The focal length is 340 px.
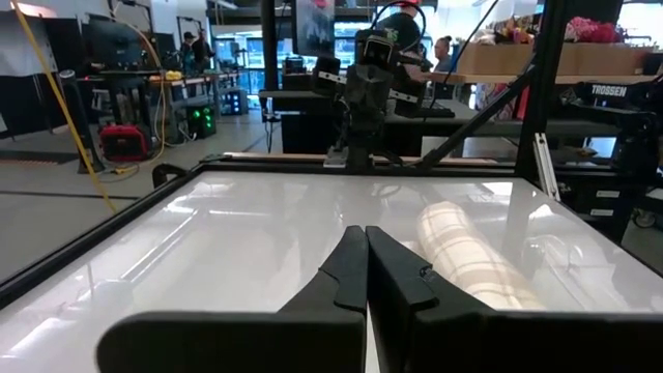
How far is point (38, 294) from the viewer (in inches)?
15.20

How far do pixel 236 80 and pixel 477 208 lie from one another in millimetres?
4957

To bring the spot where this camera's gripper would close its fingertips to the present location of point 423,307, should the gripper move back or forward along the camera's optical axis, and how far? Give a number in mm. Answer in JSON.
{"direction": "back", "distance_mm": 50}

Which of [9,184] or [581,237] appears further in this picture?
[9,184]

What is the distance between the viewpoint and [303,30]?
108.4cm

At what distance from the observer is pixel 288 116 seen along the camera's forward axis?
1.297m

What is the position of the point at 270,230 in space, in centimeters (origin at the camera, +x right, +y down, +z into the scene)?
(-9.9, 6.2, 52.4)

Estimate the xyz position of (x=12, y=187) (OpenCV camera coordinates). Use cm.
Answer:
(-321.0, -3.6, 331.7)

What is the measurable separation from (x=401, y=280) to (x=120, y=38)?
15.771ft

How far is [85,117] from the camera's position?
12.103ft

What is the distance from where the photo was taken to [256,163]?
834mm

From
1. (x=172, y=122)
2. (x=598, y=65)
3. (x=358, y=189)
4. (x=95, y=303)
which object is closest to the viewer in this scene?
(x=95, y=303)

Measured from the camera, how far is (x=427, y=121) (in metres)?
1.135

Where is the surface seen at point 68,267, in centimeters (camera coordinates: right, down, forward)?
(-35.1, 10.2, 43.8)

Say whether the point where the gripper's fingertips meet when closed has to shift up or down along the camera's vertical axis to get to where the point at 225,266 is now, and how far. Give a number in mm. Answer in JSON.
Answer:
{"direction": "down", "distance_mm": 79}

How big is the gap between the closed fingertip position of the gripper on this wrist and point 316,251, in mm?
362

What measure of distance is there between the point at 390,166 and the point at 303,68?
56.8 centimetres

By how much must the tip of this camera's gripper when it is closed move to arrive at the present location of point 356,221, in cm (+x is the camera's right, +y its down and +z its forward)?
(2.7, 3.2, 44.7)

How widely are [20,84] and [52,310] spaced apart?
5.685m

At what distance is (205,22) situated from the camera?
4.647 m

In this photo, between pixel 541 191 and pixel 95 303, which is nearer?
pixel 95 303

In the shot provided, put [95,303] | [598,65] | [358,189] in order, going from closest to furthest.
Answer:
1. [95,303]
2. [358,189]
3. [598,65]

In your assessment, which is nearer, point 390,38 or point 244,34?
point 390,38

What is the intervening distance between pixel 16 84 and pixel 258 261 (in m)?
5.779

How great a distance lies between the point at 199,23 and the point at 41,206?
3.085m

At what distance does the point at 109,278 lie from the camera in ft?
1.354

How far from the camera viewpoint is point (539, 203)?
0.609 metres
